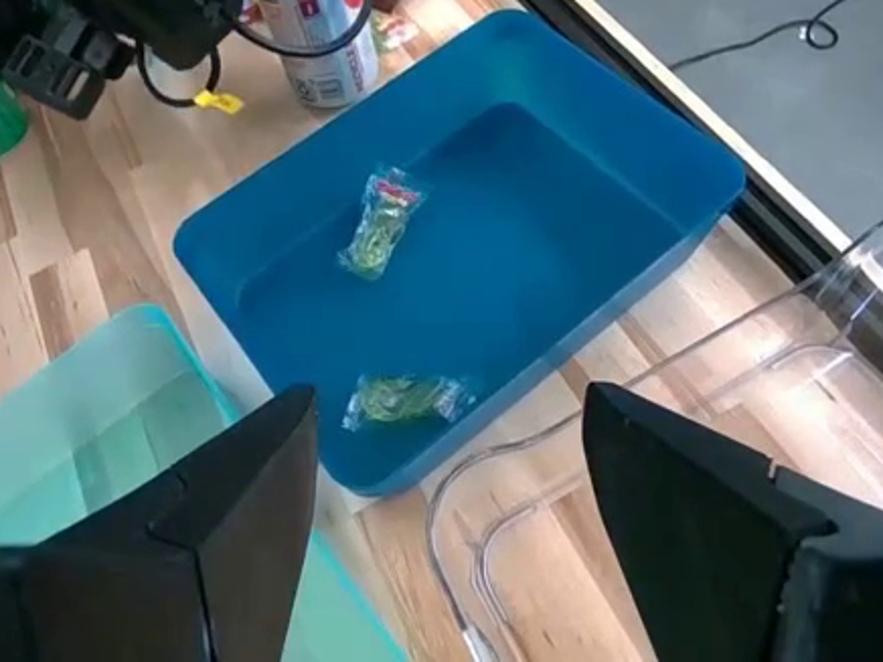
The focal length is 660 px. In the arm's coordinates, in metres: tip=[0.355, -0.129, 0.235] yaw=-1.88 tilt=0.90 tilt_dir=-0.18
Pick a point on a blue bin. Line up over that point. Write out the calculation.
Blue bin: pixel (586, 187)
Spot straight below the gripper: (501, 587)
Gap right in the picture ≈ 0.071 m
Gap up in the picture ≈ 0.229 m
Picture right, in the arm's axes = (cos(yaw), sin(yaw)) = (cos(-1.88), sin(-1.88)) = (-0.304, -0.953)
Picture up, in the arm's axes = (-sin(yaw), cos(yaw)) = (0.953, -0.304)
Move = gap right · picture right + gap up · picture up = 0.071 · (-0.304, -0.953) + 0.229 · (0.953, -0.304) = (0.197, -0.137) m
Target = tip + move = (0.355, -0.129) + (0.197, -0.137) = (0.552, -0.266) m
Distance to move = √(0.197² + (-0.137)²) = 0.240 m
Lined up to begin with (within 0.02 m)? 0.240 ≥ 0.02, so no
